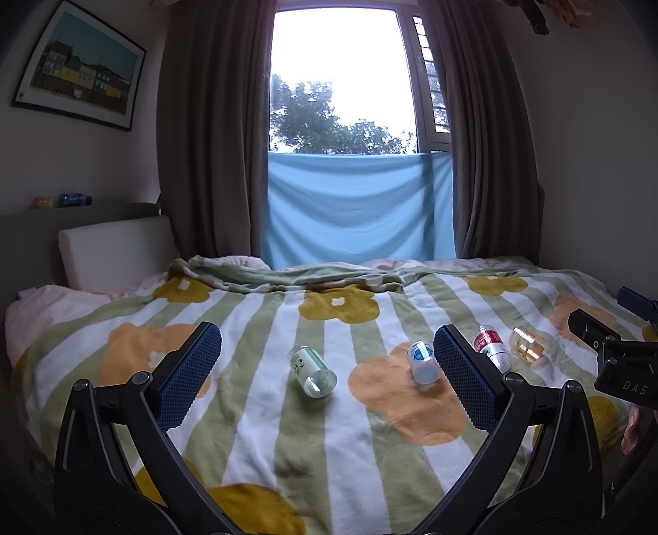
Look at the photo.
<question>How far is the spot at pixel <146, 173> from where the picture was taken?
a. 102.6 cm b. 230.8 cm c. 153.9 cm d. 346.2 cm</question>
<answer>a</answer>
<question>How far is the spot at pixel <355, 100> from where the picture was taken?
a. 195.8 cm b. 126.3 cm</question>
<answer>b</answer>
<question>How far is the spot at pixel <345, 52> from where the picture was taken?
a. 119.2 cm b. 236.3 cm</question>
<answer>a</answer>
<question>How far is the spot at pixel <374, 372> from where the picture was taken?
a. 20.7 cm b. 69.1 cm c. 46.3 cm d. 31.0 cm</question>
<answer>c</answer>
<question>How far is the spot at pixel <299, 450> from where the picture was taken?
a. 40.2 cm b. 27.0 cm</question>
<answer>b</answer>
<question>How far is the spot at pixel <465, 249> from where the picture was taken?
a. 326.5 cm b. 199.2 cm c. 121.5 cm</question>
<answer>c</answer>
